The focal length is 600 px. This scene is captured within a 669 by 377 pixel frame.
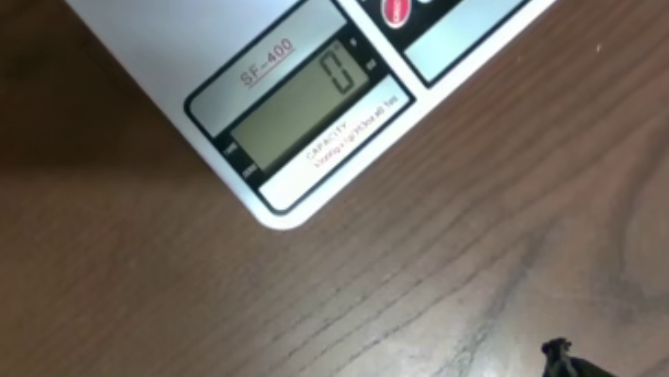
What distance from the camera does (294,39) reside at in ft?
0.701

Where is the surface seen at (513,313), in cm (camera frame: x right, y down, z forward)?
(7.0, 5.0, 24.9)

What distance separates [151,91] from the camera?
0.671 ft

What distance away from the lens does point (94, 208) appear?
8.79 inches

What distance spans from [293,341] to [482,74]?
12.9 cm

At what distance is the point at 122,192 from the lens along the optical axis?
225mm

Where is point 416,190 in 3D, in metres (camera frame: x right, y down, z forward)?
(0.031, 0.001, 0.242)

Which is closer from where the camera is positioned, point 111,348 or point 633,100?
point 111,348

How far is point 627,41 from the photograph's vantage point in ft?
0.835

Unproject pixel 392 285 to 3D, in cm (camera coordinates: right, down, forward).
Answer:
(2.2, 3.8, 24.2)

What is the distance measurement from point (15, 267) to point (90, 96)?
73 mm

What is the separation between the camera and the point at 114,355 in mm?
225

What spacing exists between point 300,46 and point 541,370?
16.0 centimetres

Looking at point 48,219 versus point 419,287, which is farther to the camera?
point 419,287

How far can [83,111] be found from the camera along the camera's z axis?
22.2 cm

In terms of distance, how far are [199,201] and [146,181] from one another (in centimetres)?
2.2

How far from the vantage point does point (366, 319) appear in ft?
0.788

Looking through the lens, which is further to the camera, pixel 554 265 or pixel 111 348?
pixel 554 265

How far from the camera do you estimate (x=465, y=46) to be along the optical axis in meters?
0.228

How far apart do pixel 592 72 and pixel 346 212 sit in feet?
0.375

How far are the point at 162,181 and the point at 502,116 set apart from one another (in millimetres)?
137
